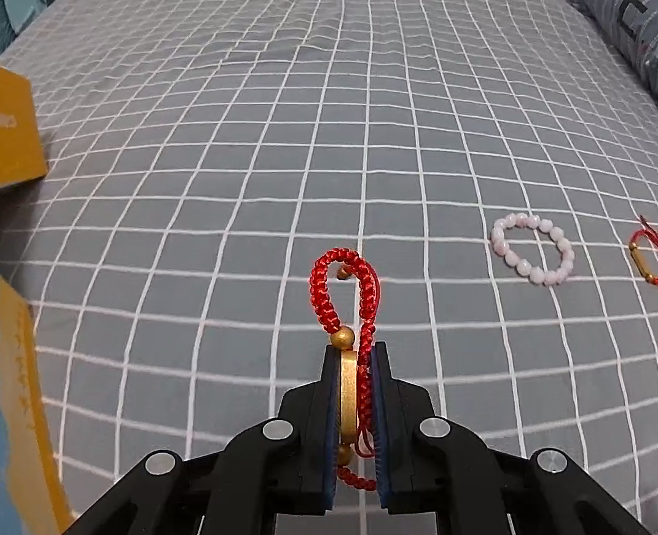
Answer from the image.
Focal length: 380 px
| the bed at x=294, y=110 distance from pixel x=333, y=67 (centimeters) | 11.5 |
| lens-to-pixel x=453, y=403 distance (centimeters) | 21.0 |
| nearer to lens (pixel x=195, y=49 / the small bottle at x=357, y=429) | Not visible |
